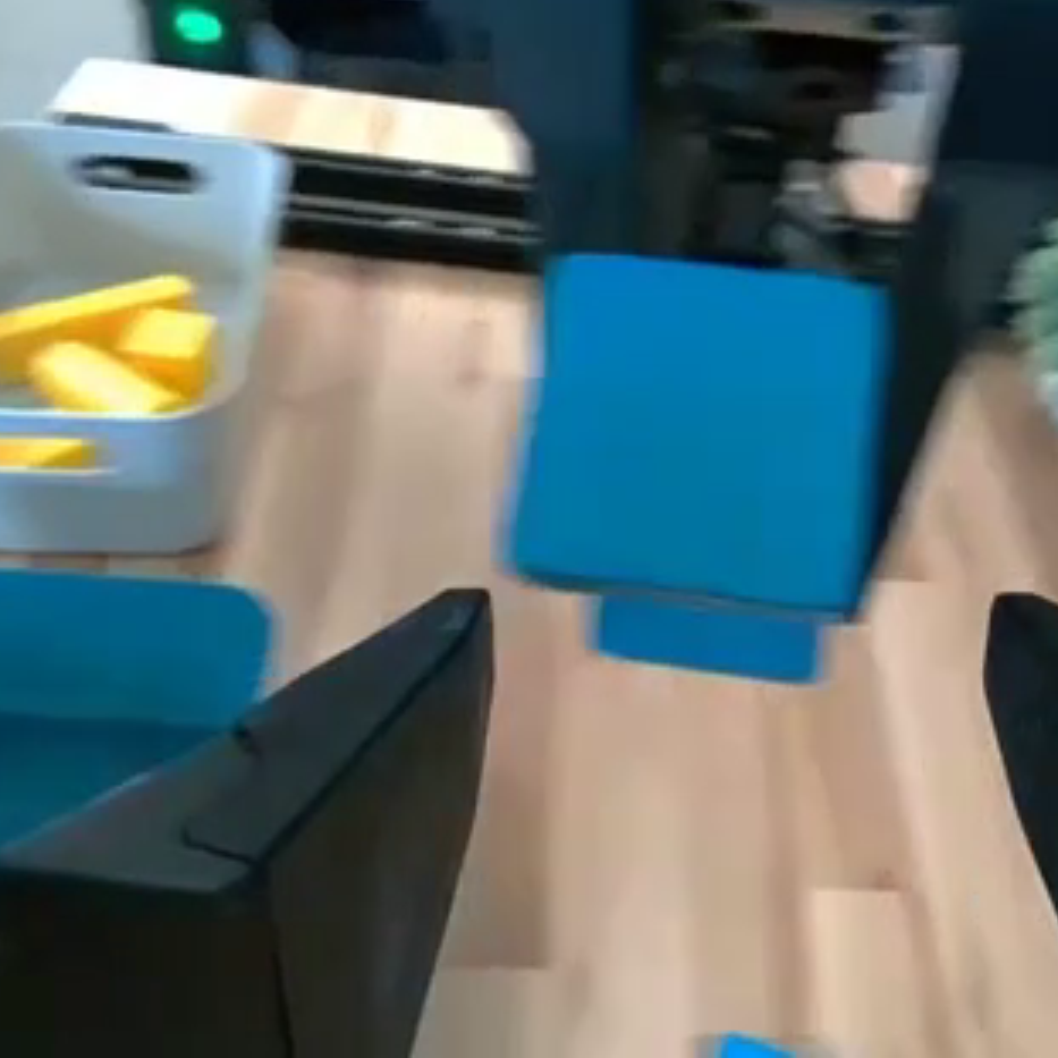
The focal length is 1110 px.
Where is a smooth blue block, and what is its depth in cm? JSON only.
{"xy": [695, 481], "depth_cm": 13.5}
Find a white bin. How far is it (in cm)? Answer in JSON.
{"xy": [83, 226], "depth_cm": 52.5}
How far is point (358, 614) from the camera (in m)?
0.432
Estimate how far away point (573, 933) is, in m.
0.355
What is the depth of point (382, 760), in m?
0.074
